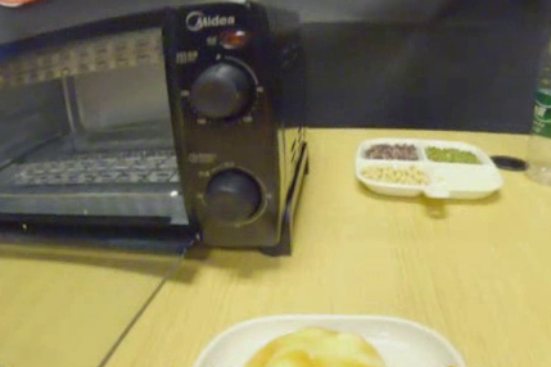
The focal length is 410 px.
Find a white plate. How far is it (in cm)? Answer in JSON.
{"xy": [457, 181], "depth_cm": 40.6}
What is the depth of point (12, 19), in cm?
59.5
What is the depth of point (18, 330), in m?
0.226
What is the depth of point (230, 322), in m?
0.247
